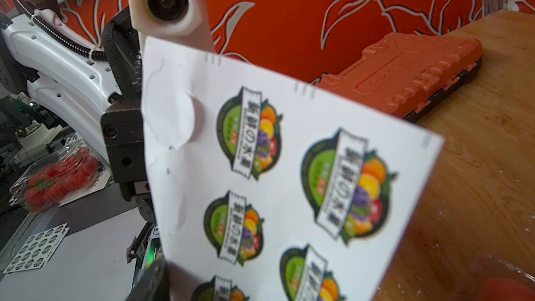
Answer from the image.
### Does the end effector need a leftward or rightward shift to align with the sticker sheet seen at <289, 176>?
right

